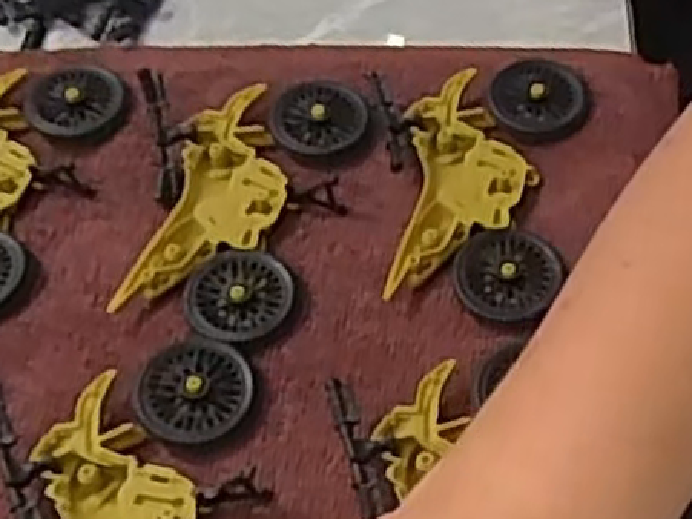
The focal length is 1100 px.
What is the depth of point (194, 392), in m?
0.350
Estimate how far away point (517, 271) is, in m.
0.379
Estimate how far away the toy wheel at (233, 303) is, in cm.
37.9
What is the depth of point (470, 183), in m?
0.400
